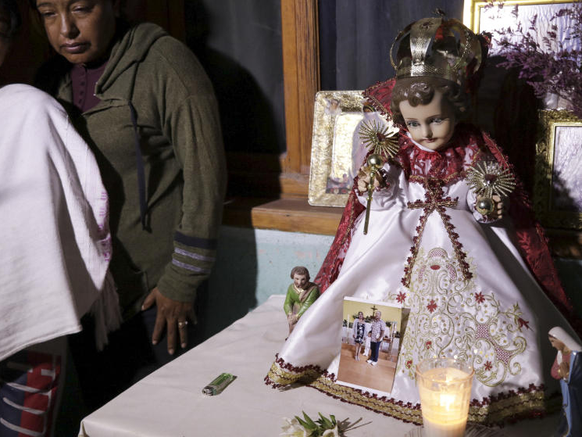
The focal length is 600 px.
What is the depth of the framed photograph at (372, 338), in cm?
107.0
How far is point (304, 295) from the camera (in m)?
1.217
